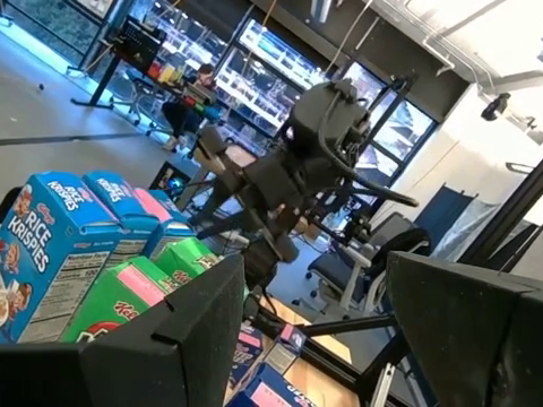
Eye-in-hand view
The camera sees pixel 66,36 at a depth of 441 centimeters.
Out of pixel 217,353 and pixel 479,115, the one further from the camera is pixel 479,115.
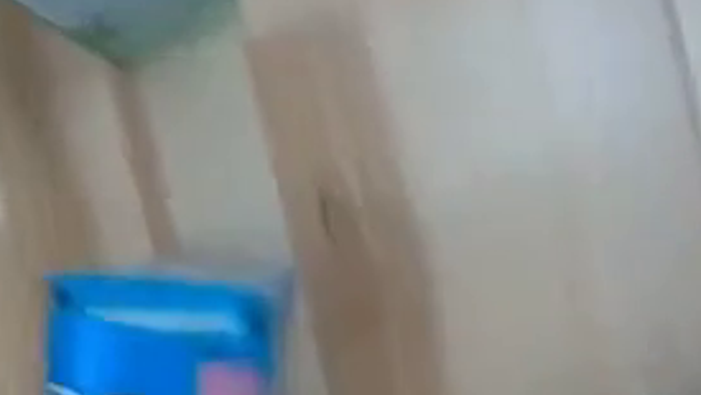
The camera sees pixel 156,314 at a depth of 14 centimeters.
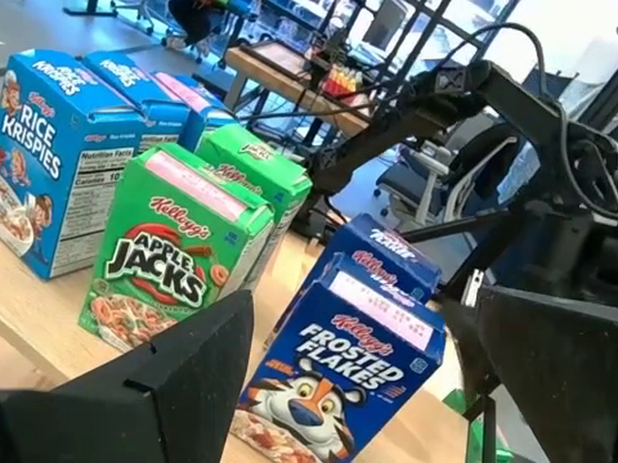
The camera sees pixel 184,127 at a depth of 29 centimeters.
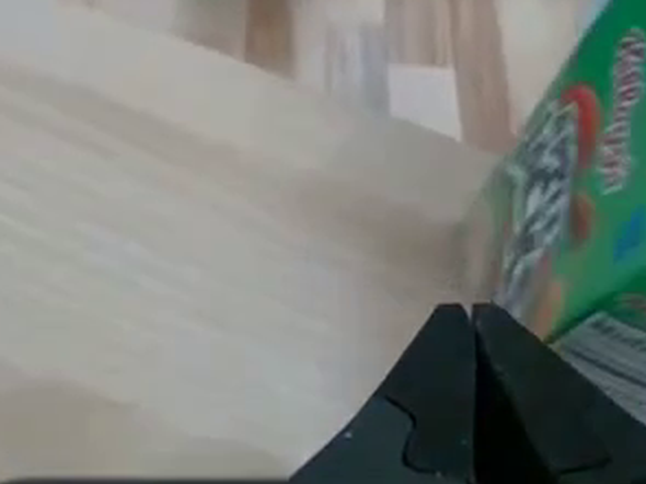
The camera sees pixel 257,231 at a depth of 21 centimeters.
